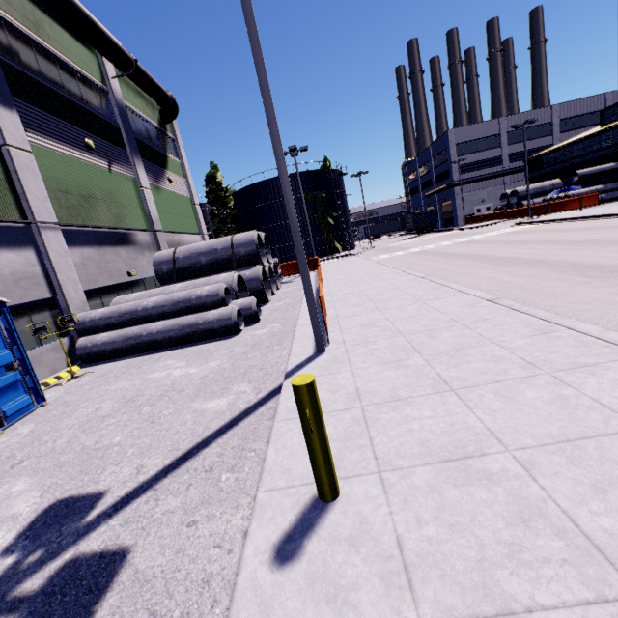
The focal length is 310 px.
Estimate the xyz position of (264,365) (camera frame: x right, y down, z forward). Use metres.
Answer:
(-1.03, 1.30, 7.09)

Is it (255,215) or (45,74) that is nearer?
(45,74)

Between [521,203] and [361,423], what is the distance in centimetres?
4623

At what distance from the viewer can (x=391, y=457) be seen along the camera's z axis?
323cm

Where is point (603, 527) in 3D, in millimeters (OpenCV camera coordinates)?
(2049, 1519, 2146)

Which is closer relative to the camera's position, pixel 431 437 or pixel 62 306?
pixel 431 437

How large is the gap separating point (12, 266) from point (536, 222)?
35.3 meters

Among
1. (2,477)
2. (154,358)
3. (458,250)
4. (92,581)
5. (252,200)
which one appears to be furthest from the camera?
(252,200)

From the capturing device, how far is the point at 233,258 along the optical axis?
15.5 meters

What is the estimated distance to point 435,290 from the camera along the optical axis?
33.1 feet

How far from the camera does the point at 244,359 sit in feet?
25.6

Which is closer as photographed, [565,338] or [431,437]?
[431,437]

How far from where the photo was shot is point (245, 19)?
541 cm

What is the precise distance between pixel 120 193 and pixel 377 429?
1780 cm

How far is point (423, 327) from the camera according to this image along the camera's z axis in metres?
6.85

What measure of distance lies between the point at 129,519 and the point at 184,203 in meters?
24.5

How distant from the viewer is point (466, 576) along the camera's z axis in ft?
6.67

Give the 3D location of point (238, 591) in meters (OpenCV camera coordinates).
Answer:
(-0.51, 2.06, 2.25)

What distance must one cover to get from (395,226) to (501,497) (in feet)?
229

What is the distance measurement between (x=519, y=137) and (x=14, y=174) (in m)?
62.5

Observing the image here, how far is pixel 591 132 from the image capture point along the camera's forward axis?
120ft

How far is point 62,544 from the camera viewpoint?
322 centimetres

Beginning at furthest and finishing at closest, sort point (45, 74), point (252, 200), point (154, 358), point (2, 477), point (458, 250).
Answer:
point (252, 200) > point (458, 250) > point (45, 74) > point (154, 358) > point (2, 477)
